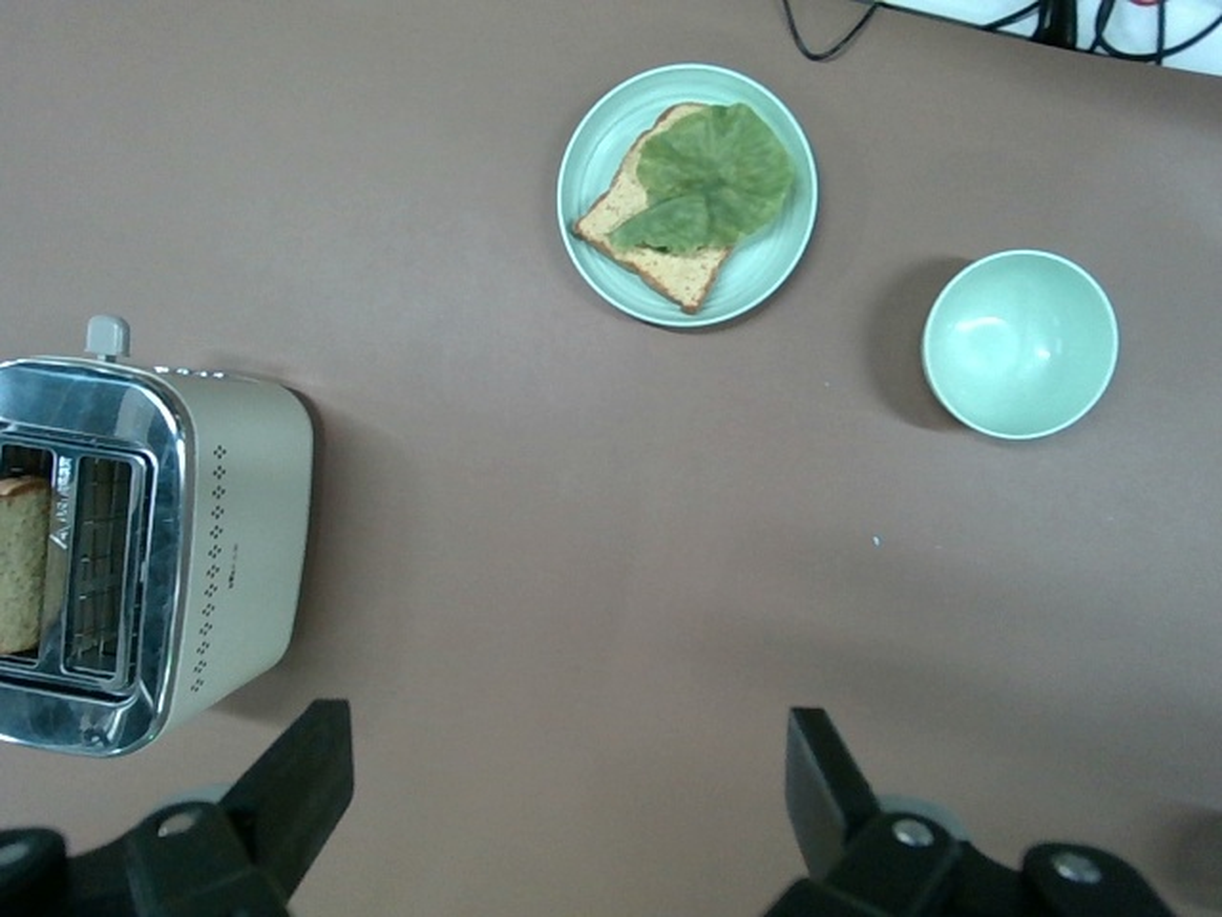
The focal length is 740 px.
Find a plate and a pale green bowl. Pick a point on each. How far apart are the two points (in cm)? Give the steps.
Plate: pixel (625, 113), depth ≈ 57.9 cm
Pale green bowl: pixel (1020, 344), depth ≈ 56.4 cm
Offset in the image plane ≈ 35.5 cm
Depth offset = 57.9 - 56.4 = 1.5 cm
Distance = √(offset in the image plane² + depth offset²) = √(35.5² + 1.5²) = 35.5 cm
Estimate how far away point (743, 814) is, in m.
0.622
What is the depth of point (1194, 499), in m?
0.578
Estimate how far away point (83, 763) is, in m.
0.663
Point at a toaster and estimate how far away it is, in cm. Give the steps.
Pixel: (155, 486)
Edge pixels: (156, 367), (156, 736)
Size in pixels = 736 - 367 = 369 px
Actual size ≈ 23.8 cm
Distance from the camera = focal length · actual size / size in pixels = 740 · 23.8 / 369 = 47.7 cm
